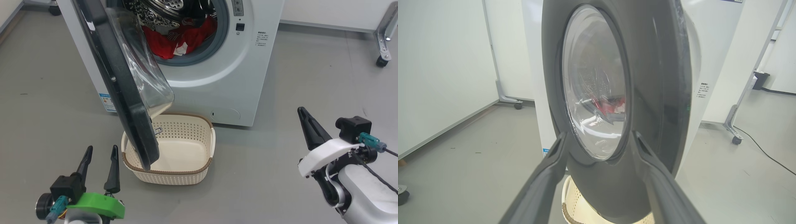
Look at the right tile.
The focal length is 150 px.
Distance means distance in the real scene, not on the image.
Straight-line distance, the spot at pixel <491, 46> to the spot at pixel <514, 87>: 0.306 meters.
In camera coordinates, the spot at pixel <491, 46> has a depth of 0.991 meters.
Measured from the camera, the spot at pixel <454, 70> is 0.798 meters away.
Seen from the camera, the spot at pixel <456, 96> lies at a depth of 0.837 meters.
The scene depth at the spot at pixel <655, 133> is 0.119 meters.
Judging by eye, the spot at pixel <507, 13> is 0.880 meters from the camera.
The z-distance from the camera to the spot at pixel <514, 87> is 1.144 meters.
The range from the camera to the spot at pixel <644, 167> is 0.084 meters.
